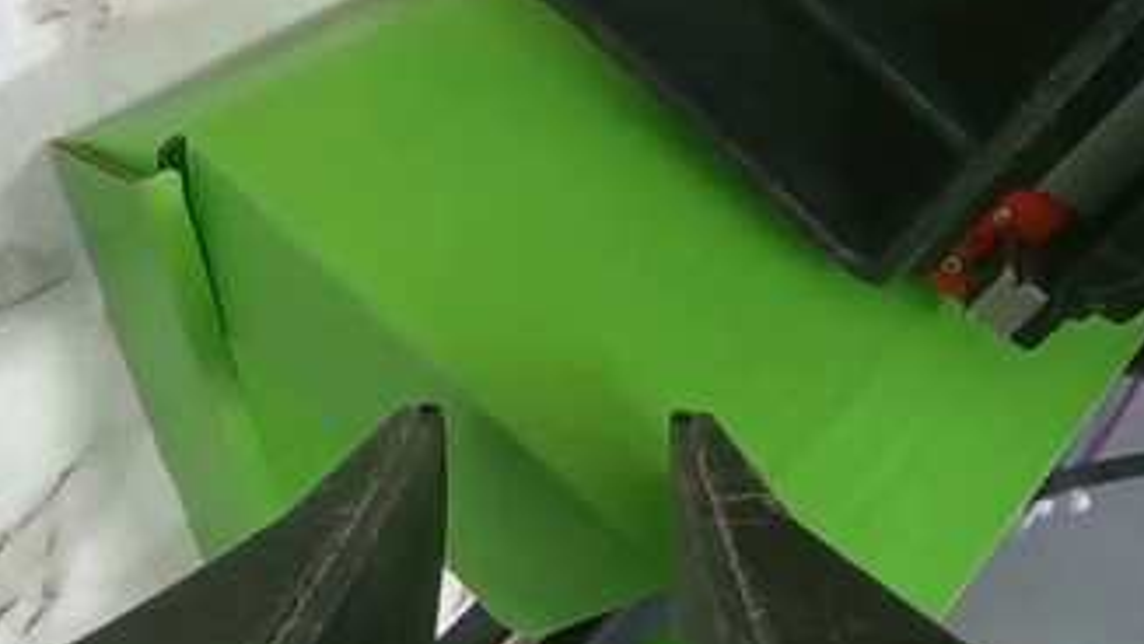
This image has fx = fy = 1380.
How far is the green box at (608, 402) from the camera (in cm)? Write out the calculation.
Physical size ~ 12.1 cm
Edge pixels: (101, 126), (958, 593)
Size in pixels = sqrt((958 - 101)**2 + (593 - 126)**2) = 976 px
Depth = focal length * physical size / size in pixels = 1380 * 12.1 / 976 = 17.1 cm
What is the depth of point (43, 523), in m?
0.19
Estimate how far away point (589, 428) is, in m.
0.16
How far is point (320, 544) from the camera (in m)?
0.10
